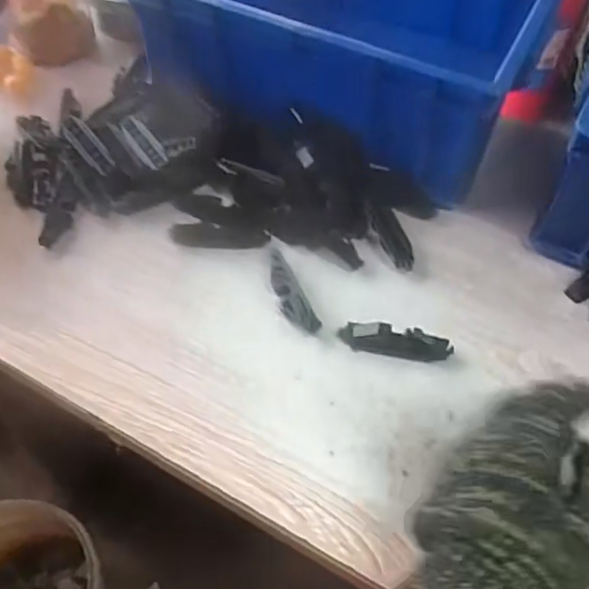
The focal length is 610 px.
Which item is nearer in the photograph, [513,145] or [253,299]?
[253,299]

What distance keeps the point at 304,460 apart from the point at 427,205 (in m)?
0.242

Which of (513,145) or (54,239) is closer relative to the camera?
(54,239)

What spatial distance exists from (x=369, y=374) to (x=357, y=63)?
0.793 feet

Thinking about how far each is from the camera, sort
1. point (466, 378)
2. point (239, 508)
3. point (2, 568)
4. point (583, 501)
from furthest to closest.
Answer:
point (2, 568) > point (466, 378) > point (239, 508) > point (583, 501)

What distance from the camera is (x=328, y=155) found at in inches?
20.37

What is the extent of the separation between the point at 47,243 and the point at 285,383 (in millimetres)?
237

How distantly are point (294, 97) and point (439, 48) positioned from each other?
9.57 inches

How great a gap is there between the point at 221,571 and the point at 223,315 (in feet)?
2.442

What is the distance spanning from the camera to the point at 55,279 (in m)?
0.494

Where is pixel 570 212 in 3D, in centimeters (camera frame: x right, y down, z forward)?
(21.3, -6.3, 46.8)

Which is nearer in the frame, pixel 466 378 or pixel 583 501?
pixel 583 501

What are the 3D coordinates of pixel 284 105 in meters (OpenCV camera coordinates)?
(-0.009, -0.165, 0.530)

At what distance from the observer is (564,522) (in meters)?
0.293

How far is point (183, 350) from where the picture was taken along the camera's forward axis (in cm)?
45.0

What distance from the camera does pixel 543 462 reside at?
30.2 cm

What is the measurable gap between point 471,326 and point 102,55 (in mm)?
487

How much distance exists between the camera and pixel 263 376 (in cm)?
43.9

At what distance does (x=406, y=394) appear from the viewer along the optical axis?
43.1 cm

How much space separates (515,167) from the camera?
603 mm

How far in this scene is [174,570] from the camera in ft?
3.446

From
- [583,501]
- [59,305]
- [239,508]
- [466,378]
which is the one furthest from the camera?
[59,305]

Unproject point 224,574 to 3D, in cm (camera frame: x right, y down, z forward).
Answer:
(-12.1, 48.3, 104.6)
